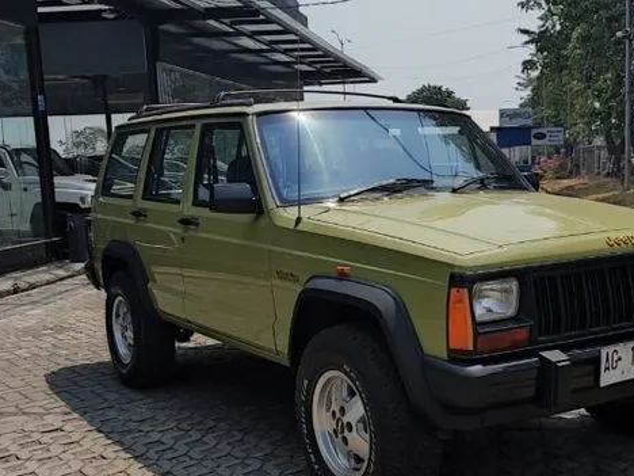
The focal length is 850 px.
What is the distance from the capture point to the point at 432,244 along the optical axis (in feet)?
11.1

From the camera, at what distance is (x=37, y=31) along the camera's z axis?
44.2ft

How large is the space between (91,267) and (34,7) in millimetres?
7868

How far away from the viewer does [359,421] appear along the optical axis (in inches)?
146

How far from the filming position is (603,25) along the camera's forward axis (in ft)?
80.7

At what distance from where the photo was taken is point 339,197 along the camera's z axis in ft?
14.1

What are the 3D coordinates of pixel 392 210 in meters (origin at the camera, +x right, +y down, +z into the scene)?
(0.36, -0.13, 4.02)

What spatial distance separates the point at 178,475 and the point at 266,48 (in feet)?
60.0

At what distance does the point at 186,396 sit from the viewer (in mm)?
5932

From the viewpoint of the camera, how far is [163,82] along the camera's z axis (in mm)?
18985

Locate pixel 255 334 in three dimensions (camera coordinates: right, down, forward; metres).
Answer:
(-0.32, 0.51, 4.58)

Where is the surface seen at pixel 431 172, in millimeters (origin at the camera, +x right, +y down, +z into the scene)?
(625, -354, 4630)

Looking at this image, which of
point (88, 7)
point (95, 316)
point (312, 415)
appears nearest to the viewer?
point (312, 415)

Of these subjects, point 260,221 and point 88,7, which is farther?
point 88,7

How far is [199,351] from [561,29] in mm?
26468

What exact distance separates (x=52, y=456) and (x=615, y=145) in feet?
111

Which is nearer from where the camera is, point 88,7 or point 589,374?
point 589,374

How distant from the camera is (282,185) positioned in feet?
14.5

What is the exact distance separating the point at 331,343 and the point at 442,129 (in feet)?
5.91

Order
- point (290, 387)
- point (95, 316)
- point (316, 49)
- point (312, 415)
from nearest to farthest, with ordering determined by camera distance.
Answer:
point (312, 415) < point (290, 387) < point (95, 316) < point (316, 49)

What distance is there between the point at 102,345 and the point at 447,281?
5258 mm

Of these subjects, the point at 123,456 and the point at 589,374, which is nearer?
the point at 589,374

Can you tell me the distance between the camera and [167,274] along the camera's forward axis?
5.51 metres
